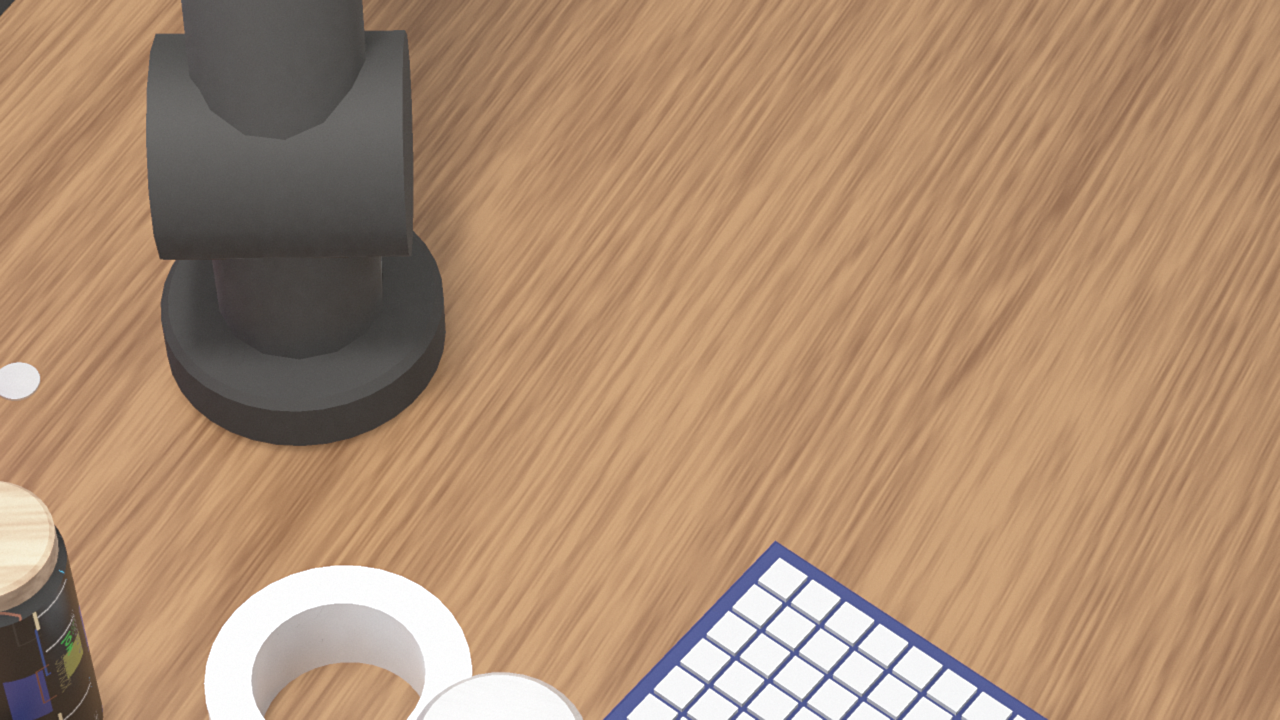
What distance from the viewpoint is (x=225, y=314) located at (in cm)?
149.1

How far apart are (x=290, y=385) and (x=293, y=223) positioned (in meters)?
0.11

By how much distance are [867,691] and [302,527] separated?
0.911 ft

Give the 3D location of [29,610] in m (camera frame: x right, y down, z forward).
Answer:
(-0.250, 0.102, 1.279)

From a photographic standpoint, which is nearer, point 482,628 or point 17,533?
point 17,533

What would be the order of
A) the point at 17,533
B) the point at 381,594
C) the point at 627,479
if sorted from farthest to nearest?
1. the point at 627,479
2. the point at 381,594
3. the point at 17,533

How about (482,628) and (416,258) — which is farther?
(416,258)

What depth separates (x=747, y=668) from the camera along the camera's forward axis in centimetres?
140.3

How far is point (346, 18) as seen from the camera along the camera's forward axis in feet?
4.44

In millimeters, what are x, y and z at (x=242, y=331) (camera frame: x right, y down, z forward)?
(-188, -14, 1483)

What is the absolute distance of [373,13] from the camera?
1675 mm

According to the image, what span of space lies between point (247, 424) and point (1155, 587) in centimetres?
43.3

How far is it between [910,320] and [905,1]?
0.729 feet

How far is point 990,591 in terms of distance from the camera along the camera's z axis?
144.7cm

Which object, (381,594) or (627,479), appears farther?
(627,479)

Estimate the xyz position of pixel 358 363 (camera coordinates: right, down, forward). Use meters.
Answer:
(-0.133, 0.002, 1.482)

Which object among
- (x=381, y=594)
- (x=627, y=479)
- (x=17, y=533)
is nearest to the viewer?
(x=17, y=533)

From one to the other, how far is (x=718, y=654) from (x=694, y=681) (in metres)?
0.02

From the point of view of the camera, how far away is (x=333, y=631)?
1.40 meters

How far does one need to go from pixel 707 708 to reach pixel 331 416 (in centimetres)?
23.5

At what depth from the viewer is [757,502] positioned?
1.48 meters

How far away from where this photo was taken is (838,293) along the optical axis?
61.32 inches

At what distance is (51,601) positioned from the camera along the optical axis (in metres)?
1.29
